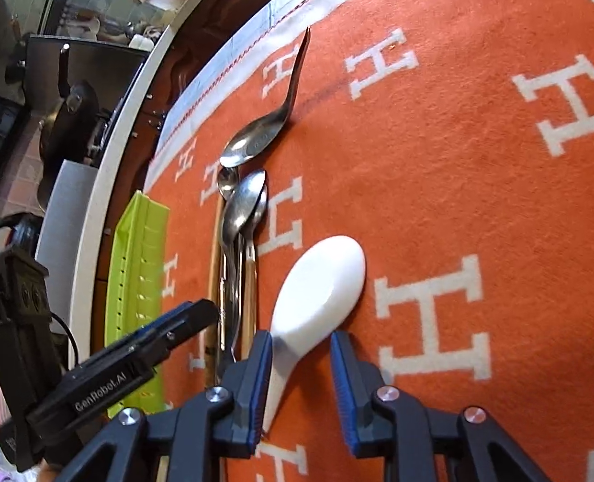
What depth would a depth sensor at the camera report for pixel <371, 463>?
9.4 centimeters

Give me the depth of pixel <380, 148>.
13.4 centimeters

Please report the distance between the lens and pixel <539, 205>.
7.7 centimeters

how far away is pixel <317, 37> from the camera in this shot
20.2 centimeters

